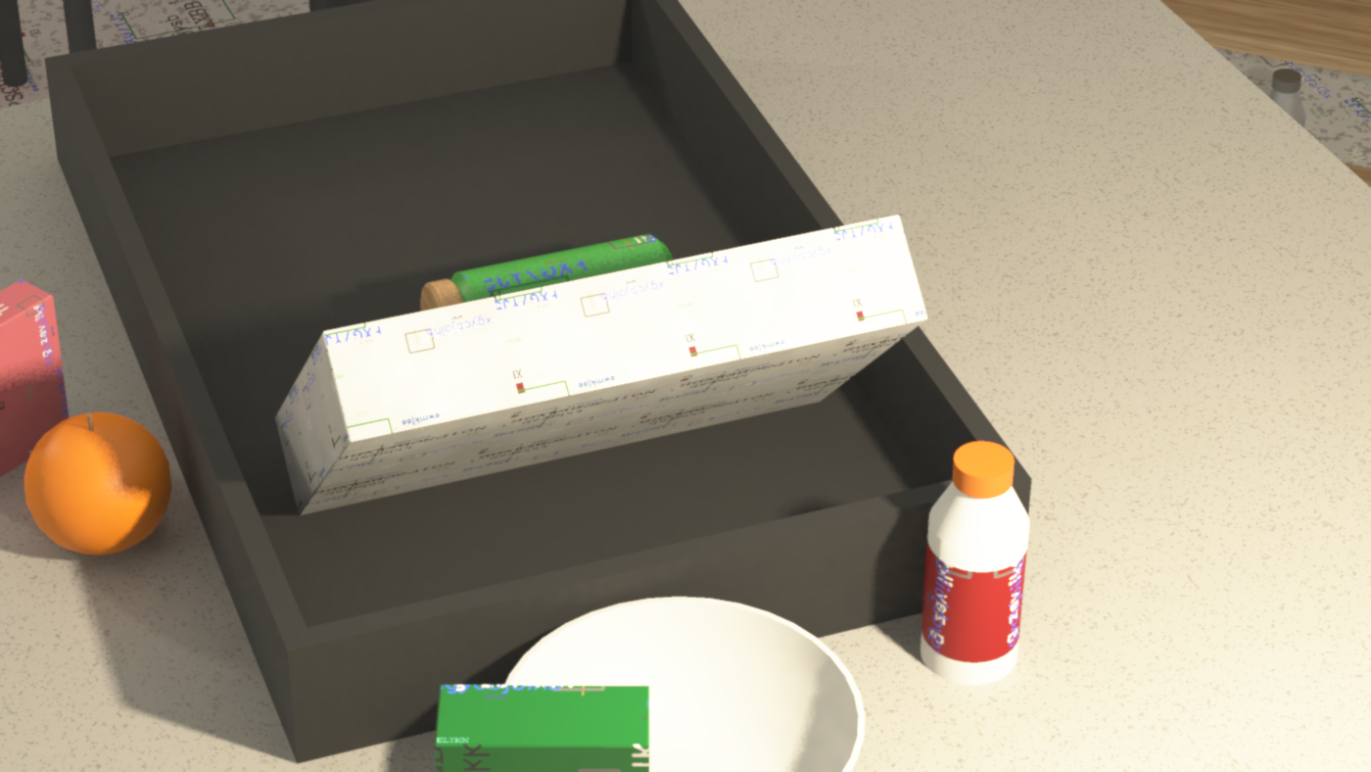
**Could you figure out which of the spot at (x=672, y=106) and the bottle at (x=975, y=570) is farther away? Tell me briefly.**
The spot at (x=672, y=106) sits farther back.

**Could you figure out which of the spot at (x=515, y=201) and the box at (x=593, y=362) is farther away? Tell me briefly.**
The spot at (x=515, y=201) sits farther back.

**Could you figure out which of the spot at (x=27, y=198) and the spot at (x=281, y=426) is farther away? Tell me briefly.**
The spot at (x=27, y=198) sits farther back.

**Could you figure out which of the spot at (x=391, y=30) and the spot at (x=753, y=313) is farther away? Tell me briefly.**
The spot at (x=391, y=30) sits farther back.

